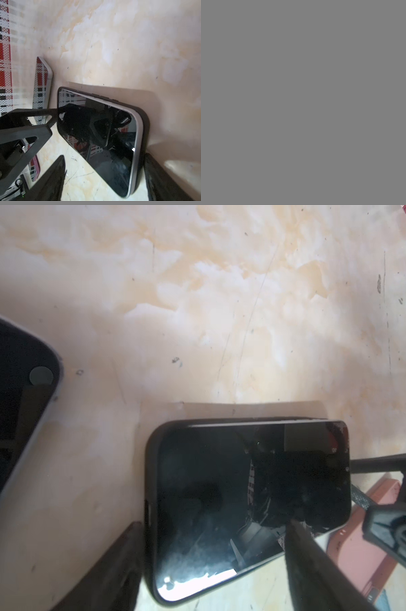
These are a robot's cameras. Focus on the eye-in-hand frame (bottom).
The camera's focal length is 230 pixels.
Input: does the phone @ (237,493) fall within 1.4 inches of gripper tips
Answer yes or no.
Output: Yes.
